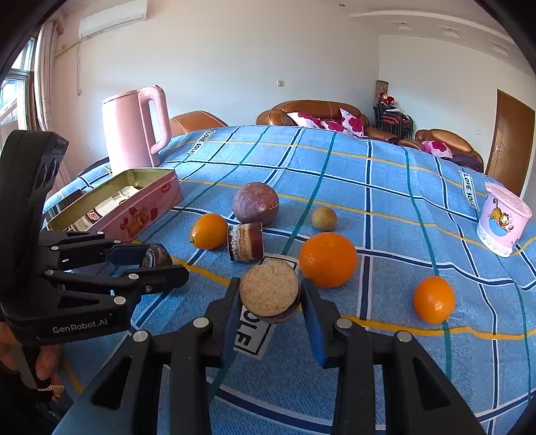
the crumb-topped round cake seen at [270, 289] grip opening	32 mm
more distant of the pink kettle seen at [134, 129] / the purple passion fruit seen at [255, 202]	The pink kettle
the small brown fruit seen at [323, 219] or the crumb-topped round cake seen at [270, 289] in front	The crumb-topped round cake
